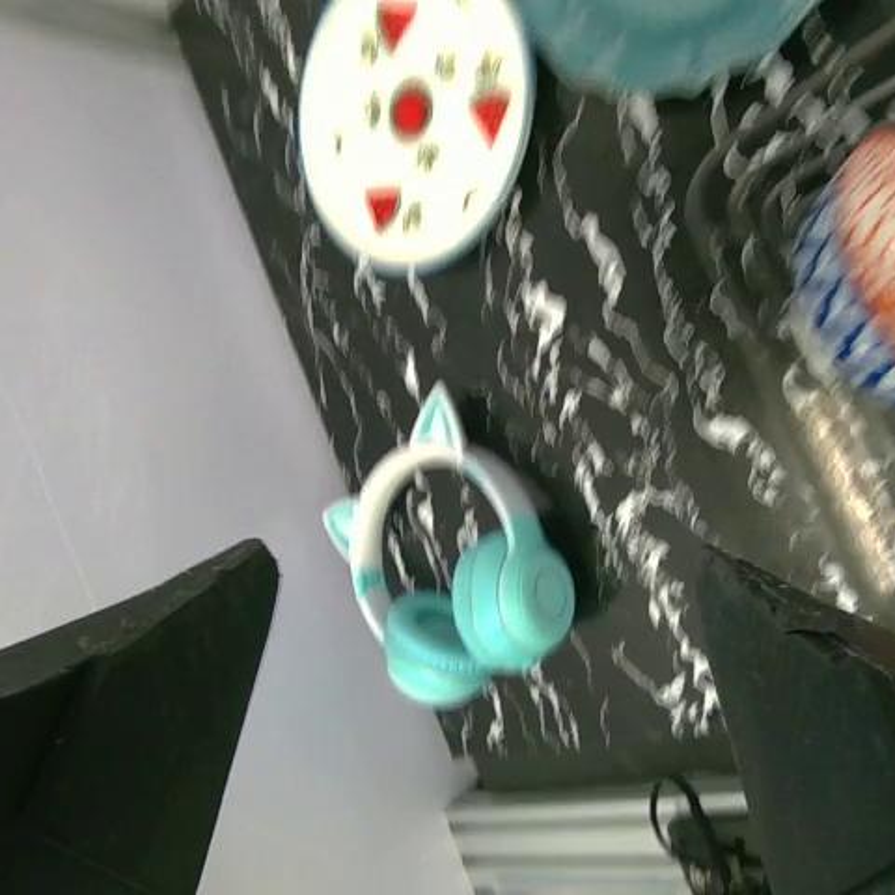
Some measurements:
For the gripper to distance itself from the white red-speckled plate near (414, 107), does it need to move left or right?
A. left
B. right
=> B.
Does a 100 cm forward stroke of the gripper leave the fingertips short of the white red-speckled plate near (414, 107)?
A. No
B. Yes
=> A.
